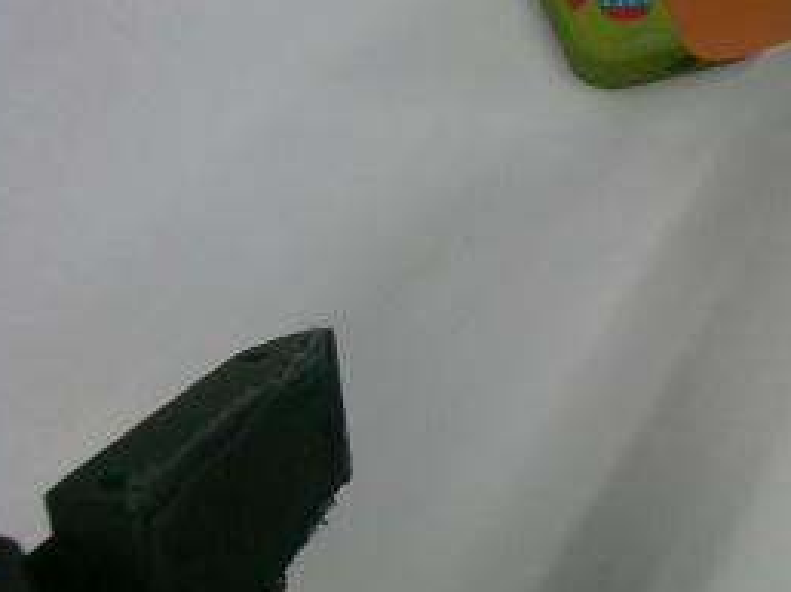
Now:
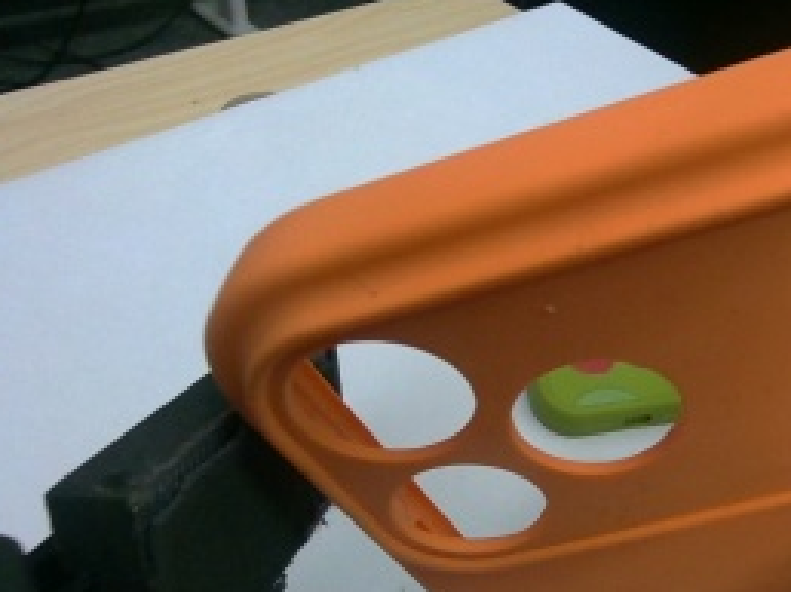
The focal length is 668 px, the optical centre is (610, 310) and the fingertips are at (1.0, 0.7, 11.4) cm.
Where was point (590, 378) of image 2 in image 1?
[624, 26]
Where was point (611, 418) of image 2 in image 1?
[654, 63]
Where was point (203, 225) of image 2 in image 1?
out of view
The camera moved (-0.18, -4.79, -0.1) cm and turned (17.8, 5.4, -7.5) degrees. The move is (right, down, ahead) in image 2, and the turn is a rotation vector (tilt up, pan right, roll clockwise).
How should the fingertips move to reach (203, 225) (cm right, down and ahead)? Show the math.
In image 1: out of view, so can't triangulate
Depth by eye ≈ 27.9 cm
Right of the camera = (x - centre x) * depth / focal length = (203 - 610) * 27.9 / 668 = -17.0 cm
Down from the camera = (y - centre y) * depth / focal length = (225 - 310) * 27.9 / 668 = -3.6 cm
Offset = (right, down, depth) - fingertips = (-17.0, -3.6, 27.9) - (1.0, 0.7, 11.4) = (-18.0, -4.3, 16.5) cm
Would the fingertips close on that exact spot? no
